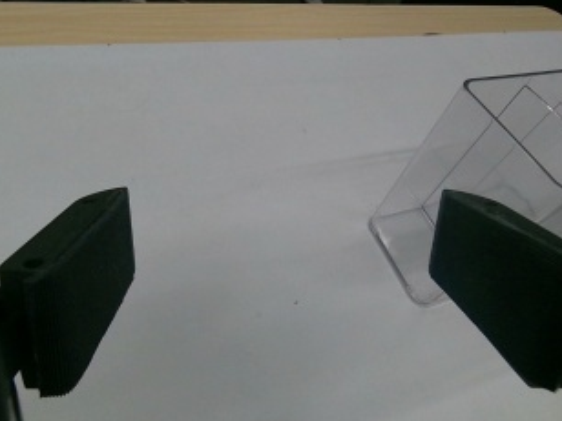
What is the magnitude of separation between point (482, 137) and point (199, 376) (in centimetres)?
15.5

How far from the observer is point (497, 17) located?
0.504 metres

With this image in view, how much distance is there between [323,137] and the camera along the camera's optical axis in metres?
0.281

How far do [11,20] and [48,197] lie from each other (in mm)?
210

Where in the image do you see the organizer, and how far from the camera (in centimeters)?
(508, 154), 15.3 centimeters

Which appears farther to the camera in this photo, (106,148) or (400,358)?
(106,148)

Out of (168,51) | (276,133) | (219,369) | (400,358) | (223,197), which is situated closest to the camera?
(219,369)

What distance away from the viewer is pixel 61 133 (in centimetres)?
23.3

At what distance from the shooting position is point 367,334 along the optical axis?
7.98 inches

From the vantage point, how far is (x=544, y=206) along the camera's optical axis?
146 millimetres

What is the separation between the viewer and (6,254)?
0.605 feet

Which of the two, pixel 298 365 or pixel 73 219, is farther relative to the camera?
pixel 298 365

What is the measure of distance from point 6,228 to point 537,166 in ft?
0.772

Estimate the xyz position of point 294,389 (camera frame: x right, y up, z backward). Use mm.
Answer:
(6, -81, -179)

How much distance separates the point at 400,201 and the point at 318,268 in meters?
0.057

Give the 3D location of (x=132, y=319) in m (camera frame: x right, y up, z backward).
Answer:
(-0.069, -0.051, -0.180)

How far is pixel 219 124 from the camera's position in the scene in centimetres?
26.7

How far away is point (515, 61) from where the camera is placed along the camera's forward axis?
1.340ft
